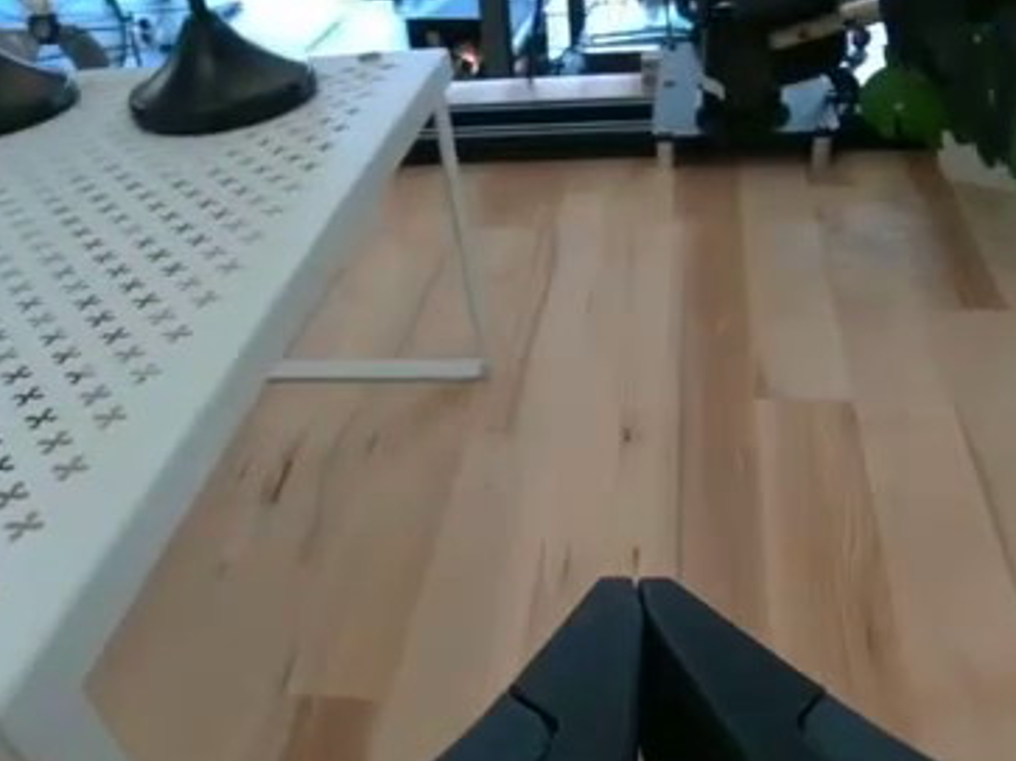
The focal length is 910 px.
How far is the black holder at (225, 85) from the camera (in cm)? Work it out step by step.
Real size ~ 4.8 cm
Opposite edges: (148, 129), (238, 34)
Apparent size = sqrt((238 - 148)**2 + (129 - 34)**2) = 131 px
Distance from the camera = focal length * real size / apparent size = 910 * 4.8 / 131 = 33.3 cm
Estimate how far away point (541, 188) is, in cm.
65.2
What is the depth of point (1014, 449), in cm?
39.8
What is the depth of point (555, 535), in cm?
38.2
